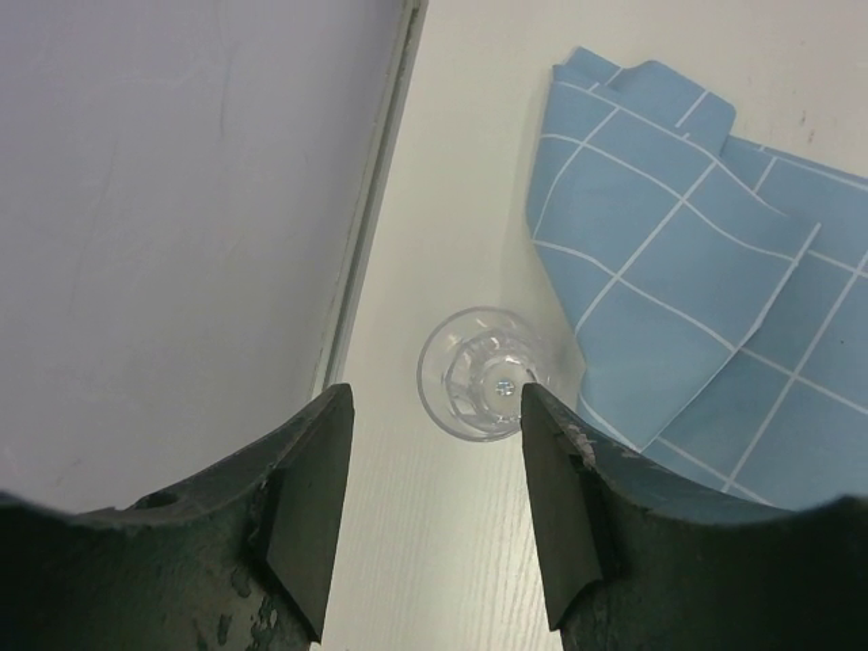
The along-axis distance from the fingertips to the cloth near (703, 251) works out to 18.1 cm.
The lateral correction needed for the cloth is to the right.
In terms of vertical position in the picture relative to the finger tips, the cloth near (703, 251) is further up.
